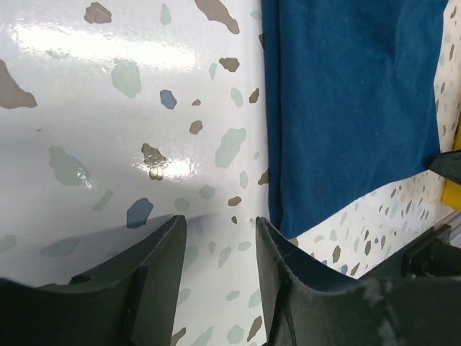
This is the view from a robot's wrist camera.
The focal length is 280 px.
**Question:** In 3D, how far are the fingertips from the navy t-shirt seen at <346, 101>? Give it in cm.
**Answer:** Approximately 14.0 cm.

